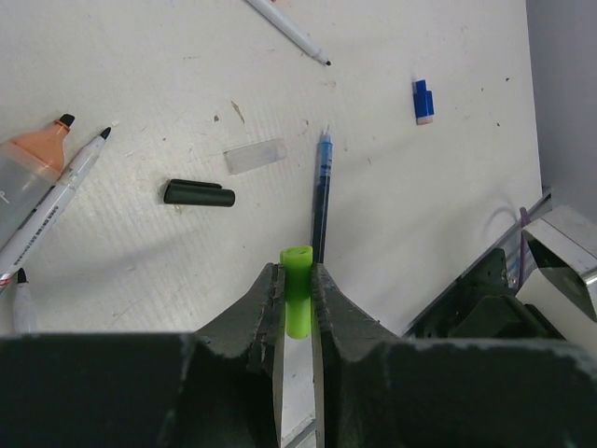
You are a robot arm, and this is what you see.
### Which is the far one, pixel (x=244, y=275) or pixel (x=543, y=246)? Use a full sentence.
Between pixel (x=244, y=275) and pixel (x=543, y=246), the one lying at greater depth is pixel (x=244, y=275).

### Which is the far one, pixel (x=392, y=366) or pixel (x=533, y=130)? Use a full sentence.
Between pixel (x=392, y=366) and pixel (x=533, y=130), the one lying at greater depth is pixel (x=533, y=130).

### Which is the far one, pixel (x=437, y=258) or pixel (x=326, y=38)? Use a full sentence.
Between pixel (x=437, y=258) and pixel (x=326, y=38), the one lying at greater depth is pixel (x=437, y=258).

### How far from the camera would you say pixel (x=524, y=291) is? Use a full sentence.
In this image, the depth of pixel (x=524, y=291) is roughly 20.9 centimetres.

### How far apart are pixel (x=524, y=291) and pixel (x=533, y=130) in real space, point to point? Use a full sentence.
A straight line from pixel (x=524, y=291) to pixel (x=533, y=130) would be 42.4 centimetres long.

